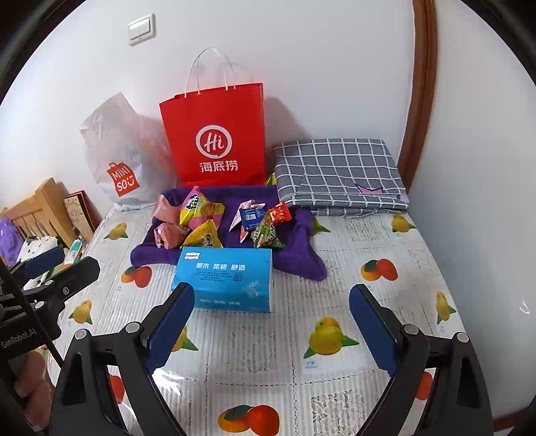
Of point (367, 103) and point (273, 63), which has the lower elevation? point (367, 103)
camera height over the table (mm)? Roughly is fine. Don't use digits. three hundred fourteen millimetres
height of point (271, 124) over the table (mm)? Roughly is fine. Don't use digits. one hundred fifty millimetres
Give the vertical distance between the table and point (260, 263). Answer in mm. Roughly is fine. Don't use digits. fifty-eight millimetres
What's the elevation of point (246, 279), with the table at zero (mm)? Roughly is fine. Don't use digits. fifty-eight millimetres
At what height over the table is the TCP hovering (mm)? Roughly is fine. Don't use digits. one hundred ninety-seven millimetres
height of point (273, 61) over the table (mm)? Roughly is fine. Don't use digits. three hundred thirty millimetres
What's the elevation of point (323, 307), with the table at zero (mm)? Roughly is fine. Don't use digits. zero millimetres
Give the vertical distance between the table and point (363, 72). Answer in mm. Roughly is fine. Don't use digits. three hundred twenty-five millimetres
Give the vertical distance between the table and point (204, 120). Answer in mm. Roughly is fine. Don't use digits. two hundred nine millimetres
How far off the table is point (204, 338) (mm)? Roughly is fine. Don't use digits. zero millimetres
